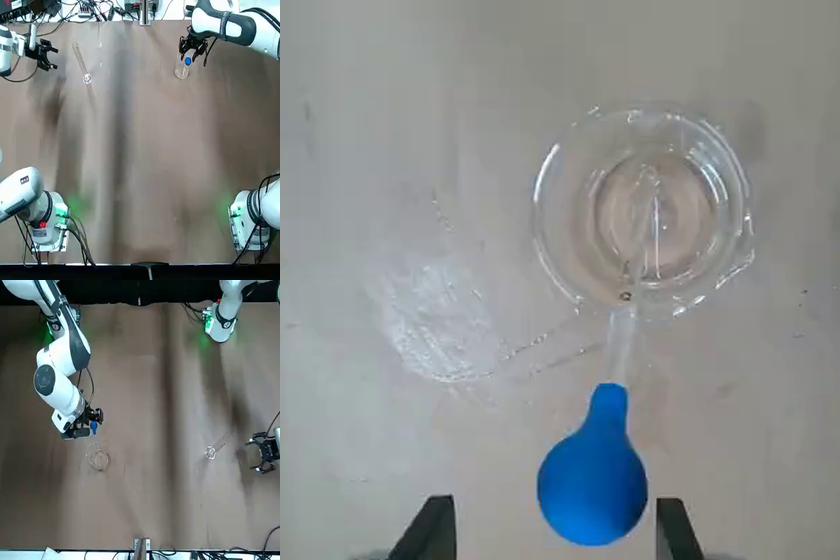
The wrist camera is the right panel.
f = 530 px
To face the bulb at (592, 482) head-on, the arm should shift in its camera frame up.
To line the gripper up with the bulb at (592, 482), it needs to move 0.4 inches right.
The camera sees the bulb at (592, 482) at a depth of 5.9 inches.
